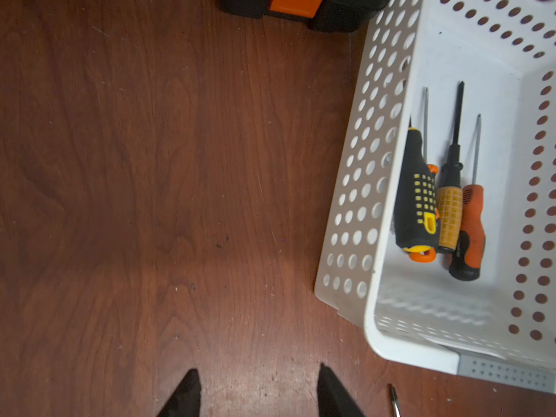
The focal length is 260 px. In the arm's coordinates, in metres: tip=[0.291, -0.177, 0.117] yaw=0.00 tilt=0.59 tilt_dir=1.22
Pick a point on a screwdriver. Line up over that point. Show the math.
Screwdriver: at (470, 242)
Going straight down, the gripper lands at: (229, 310)
Gap right in the picture ≈ 0.212 m
Gap up in the picture ≈ 0.048 m
Picture right, in the arm's axes = (cos(yaw), sin(yaw)) = (cos(0.00), sin(0.00)) = (1.000, 0.000)
Picture up, in the arm's axes = (-sin(yaw), cos(yaw)) = (0.000, 1.000)
Move = gap right × picture right + gap up × picture up = 0.212 × (1.000, 0.000) + 0.048 × (0.000, 1.000) = (0.212, 0.048) m
Target = tip + move = (0.291, -0.177) + (0.212, 0.048) = (0.503, -0.129) m
Length of the move = √(0.212² + 0.048²) = 0.217 m
Already lined up (within 0.02 m)? 0.217 ≥ 0.02, so no
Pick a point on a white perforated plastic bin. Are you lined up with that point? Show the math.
White perforated plastic bin: at (531, 326)
Going straight down, the gripper lands at: (229, 310)
Gap right in the picture ≈ 0.264 m
Gap up in the picture ≈ -0.021 m
Picture right, in the arm's axes = (cos(yaw), sin(yaw)) = (cos(0.00), sin(0.00)) = (1.000, 0.000)
Picture up, in the arm's axes = (-sin(yaw), cos(yaw)) = (0.000, 1.000)
Move = gap right × picture right + gap up × picture up = 0.264 × (1.000, 0.000) + (-0.021) × (0.000, 1.000) = (0.264, -0.021) m
Target = tip + move = (0.291, -0.177) + (0.264, -0.021) = (0.555, -0.198) m
Length of the move = √(0.264² + (-0.021)²) = 0.265 m
Lined up (within 0.02 m)? 0.265 ≥ 0.02, so no
